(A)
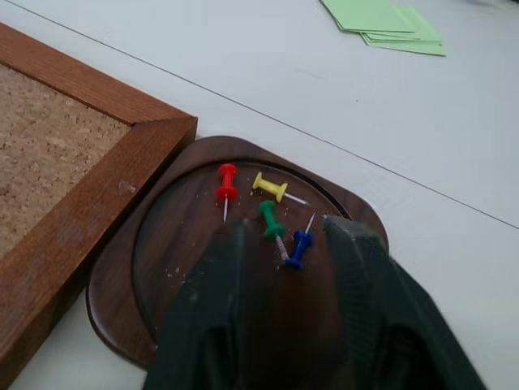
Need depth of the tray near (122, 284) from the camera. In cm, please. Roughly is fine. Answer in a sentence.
The z-distance from the camera to the tray near (122, 284) is 10 cm.

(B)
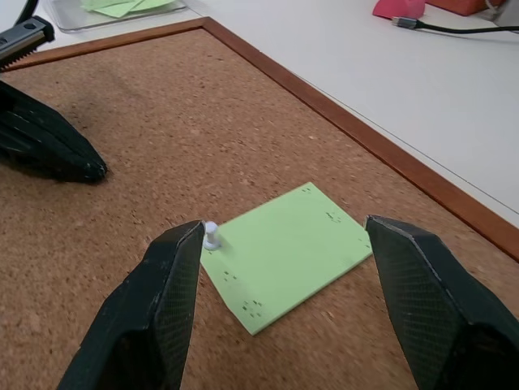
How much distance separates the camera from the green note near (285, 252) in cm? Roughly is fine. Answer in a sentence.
The range from the camera to the green note near (285, 252) is 15 cm.

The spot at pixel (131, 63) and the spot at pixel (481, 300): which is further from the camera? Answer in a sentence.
When the spot at pixel (131, 63) and the spot at pixel (481, 300) are compared by camera distance, the farther is the spot at pixel (131, 63).

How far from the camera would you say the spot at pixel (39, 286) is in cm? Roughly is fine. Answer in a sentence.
From where the picture was taken, the spot at pixel (39, 286) is about 13 cm away.

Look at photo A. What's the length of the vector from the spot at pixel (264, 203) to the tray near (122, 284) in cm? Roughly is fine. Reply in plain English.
Straight-line distance, the spot at pixel (264, 203) to the tray near (122, 284): 6 cm.

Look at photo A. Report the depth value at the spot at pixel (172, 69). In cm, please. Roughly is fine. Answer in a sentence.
From the lens, the spot at pixel (172, 69) is about 17 cm away.

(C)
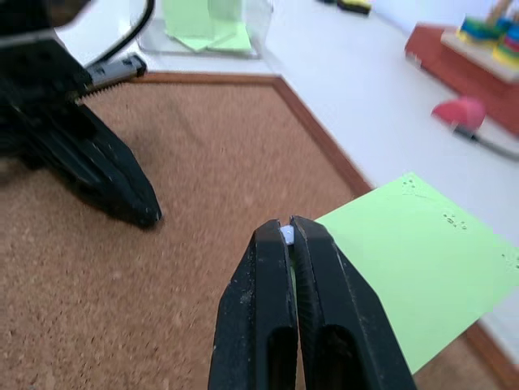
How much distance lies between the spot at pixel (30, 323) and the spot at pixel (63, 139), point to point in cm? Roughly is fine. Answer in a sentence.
In the real scene, the spot at pixel (30, 323) and the spot at pixel (63, 139) are separated by 9 cm, point to point.

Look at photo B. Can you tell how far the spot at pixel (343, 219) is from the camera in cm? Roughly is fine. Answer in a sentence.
The picture puts the spot at pixel (343, 219) at a depth of 16 cm.

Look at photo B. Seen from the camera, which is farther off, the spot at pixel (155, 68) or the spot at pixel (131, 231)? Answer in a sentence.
Between the spot at pixel (155, 68) and the spot at pixel (131, 231), the greater distance from the camera belongs to the spot at pixel (155, 68).

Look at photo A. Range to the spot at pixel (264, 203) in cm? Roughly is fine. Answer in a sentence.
The depth of the spot at pixel (264, 203) is 13 cm.

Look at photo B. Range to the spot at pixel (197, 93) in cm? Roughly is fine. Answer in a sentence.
The distance from the camera to the spot at pixel (197, 93) is 23 cm.

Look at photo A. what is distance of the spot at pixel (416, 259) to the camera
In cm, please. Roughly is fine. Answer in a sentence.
Along the camera's viewing axis, the spot at pixel (416, 259) is 14 cm out.

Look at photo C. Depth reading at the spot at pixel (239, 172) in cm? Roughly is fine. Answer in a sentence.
The spot at pixel (239, 172) sits 22 cm from the camera.

